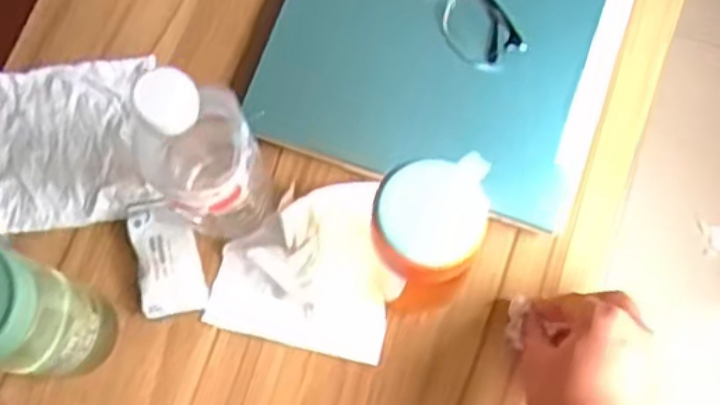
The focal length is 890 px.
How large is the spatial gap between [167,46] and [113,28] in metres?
0.05

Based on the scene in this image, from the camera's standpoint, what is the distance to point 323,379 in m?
0.64

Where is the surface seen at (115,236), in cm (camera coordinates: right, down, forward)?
(-18.2, 2.5, 67.1)

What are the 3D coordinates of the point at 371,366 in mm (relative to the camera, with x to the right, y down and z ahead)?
(8, 119, 644)

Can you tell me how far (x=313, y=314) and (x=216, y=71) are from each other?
20.8 cm

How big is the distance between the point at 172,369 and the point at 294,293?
0.10 m

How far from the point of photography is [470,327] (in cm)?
64.9

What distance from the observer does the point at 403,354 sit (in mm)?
646

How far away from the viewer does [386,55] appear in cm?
68.2

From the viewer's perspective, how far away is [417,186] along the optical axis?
1.570 ft

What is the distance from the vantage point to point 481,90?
26.48 inches

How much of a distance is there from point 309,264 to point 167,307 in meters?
0.11

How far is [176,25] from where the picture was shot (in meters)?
0.71

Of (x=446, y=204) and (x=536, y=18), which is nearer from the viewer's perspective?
(x=446, y=204)

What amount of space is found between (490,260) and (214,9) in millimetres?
295

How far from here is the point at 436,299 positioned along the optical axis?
654 millimetres

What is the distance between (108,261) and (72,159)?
85 mm

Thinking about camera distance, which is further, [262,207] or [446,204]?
[262,207]

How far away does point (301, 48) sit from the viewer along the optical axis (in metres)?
0.68

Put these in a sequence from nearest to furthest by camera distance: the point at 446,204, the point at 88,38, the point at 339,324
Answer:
the point at 446,204 < the point at 339,324 < the point at 88,38

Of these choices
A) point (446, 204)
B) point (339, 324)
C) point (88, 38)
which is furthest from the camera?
point (88, 38)

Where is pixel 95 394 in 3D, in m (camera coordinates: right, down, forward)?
(-0.188, 0.137, 0.644)

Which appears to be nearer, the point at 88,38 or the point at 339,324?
the point at 339,324
